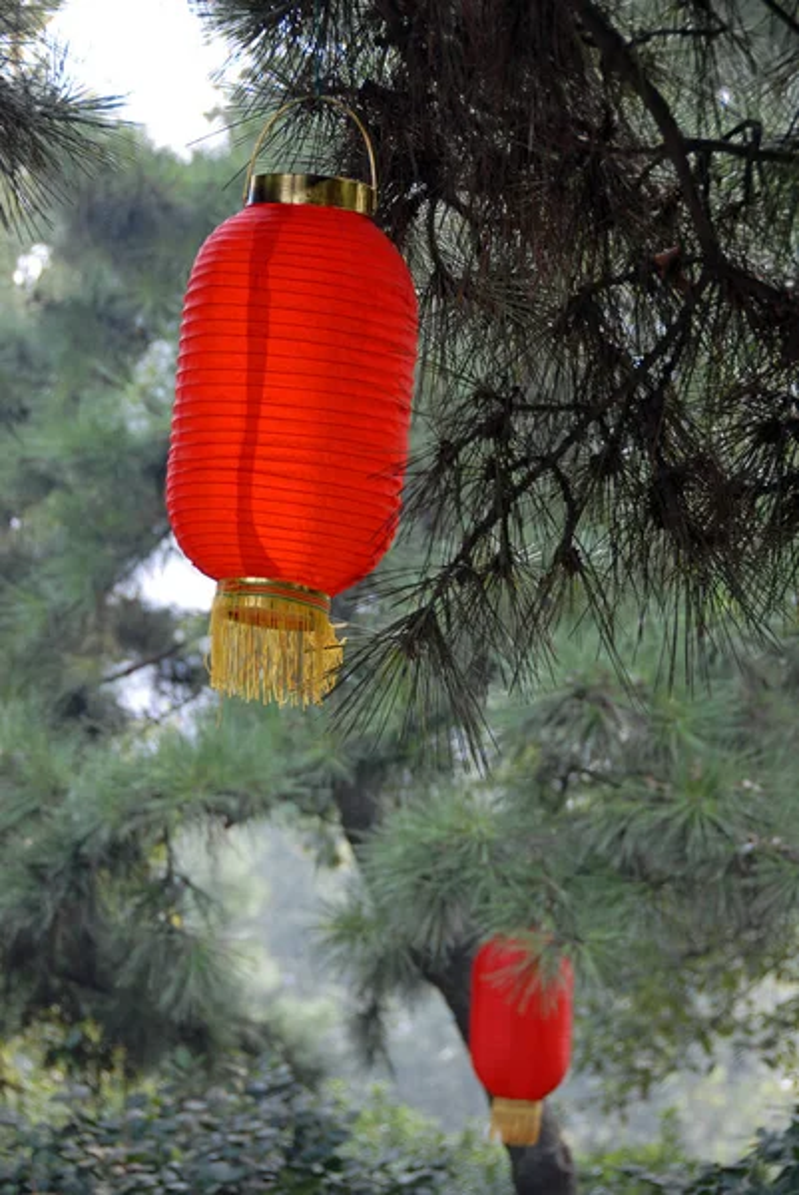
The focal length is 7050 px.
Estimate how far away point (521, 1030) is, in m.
10.546
